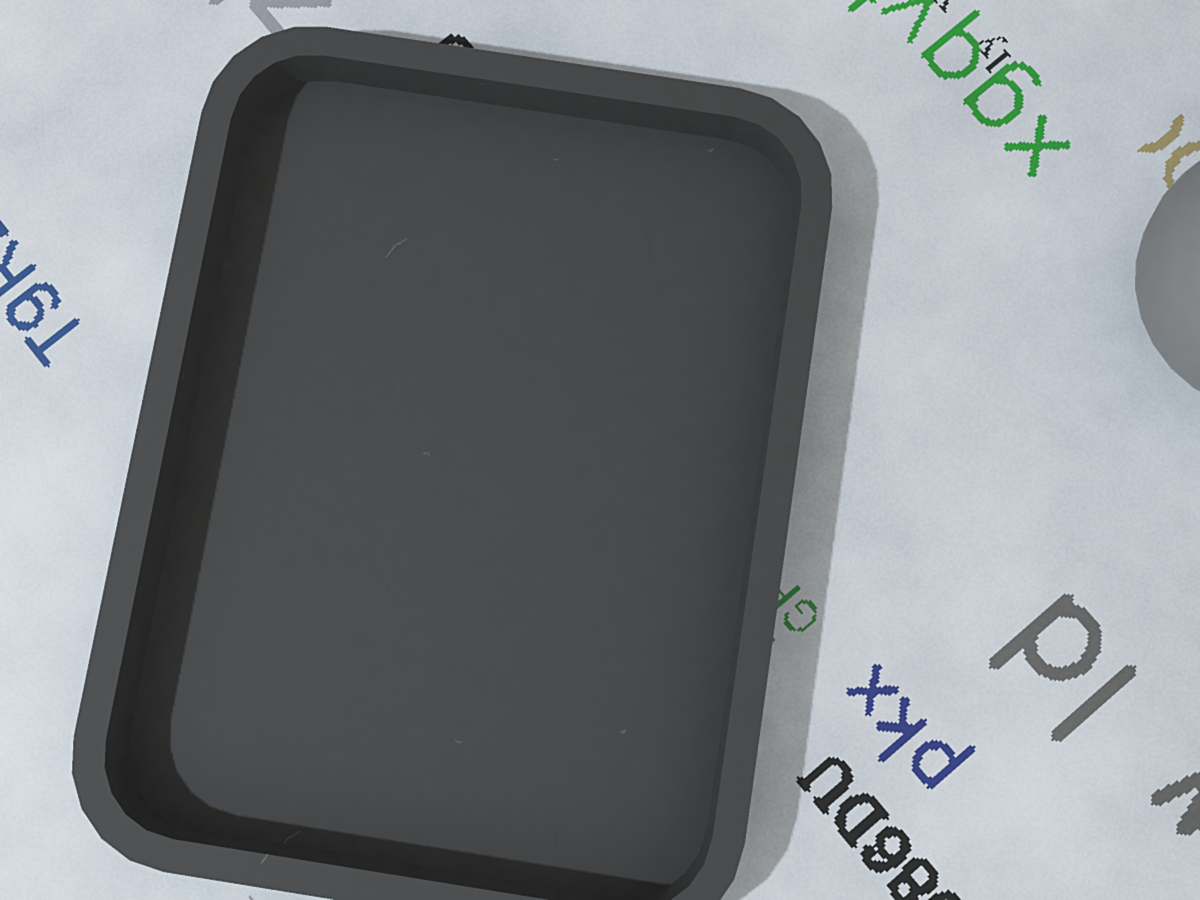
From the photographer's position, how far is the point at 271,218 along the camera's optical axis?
13.43 inches

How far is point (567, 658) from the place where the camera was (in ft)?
1.071

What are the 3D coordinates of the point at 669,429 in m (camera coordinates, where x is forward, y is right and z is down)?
(0.334, 0.018, -0.005)

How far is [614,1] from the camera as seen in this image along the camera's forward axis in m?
0.352

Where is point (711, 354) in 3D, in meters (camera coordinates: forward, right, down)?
(0.336, 0.028, -0.024)

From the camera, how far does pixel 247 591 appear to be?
329 millimetres

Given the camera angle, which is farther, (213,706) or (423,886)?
(213,706)

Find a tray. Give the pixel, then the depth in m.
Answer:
[459,480], 0.332 m

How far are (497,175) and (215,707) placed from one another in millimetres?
151

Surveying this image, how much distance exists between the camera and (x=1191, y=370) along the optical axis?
306 mm

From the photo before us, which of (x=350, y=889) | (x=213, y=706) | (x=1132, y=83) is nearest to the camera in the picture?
(x=350, y=889)

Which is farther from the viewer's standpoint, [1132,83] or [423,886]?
[1132,83]

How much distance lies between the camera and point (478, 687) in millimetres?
325

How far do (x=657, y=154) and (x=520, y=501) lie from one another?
9.7 centimetres

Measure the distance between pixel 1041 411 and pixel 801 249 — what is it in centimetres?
7.6

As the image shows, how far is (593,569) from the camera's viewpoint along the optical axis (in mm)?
329

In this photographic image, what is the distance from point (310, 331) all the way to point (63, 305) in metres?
0.065

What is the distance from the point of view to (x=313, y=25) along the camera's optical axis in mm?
351
